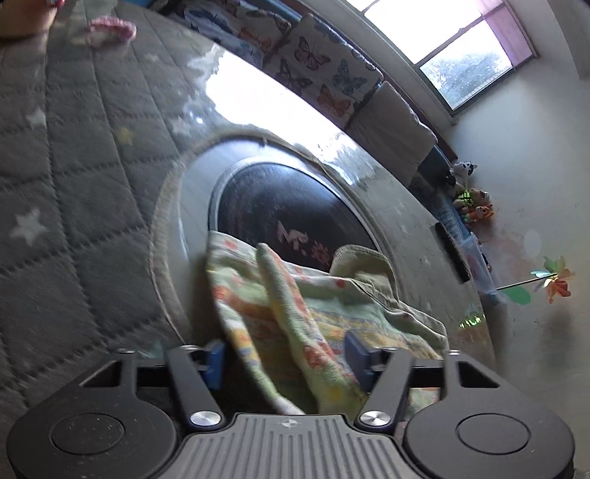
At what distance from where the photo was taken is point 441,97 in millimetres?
2322

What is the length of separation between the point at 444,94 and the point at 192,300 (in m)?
3.037

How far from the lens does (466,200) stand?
1.883 metres

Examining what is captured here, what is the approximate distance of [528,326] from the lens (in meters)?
1.229

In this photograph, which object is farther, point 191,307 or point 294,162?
point 294,162

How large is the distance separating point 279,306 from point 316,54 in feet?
5.375

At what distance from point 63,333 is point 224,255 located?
0.361 ft

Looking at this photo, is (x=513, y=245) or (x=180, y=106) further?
(x=513, y=245)

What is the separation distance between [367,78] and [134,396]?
5.950 ft

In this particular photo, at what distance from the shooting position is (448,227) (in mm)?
1813

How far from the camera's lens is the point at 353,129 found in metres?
1.692

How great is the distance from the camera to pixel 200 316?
159 millimetres

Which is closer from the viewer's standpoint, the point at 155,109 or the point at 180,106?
the point at 155,109

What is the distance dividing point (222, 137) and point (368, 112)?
1.627m

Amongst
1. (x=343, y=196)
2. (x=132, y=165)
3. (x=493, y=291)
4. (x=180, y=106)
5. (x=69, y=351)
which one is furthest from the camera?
(x=493, y=291)

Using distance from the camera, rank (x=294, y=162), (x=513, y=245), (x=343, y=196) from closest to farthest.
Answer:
(x=294, y=162), (x=343, y=196), (x=513, y=245)

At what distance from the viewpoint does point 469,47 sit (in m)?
1.921

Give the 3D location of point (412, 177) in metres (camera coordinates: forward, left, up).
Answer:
(1.879, -0.812, 0.442)

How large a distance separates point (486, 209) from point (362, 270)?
199.9 cm

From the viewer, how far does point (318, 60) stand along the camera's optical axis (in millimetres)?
1405

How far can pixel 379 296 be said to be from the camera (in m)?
0.254

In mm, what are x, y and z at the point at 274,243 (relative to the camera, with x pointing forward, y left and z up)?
(243, 17, -4)

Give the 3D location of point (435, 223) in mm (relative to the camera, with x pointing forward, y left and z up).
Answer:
(677, -355, 47)
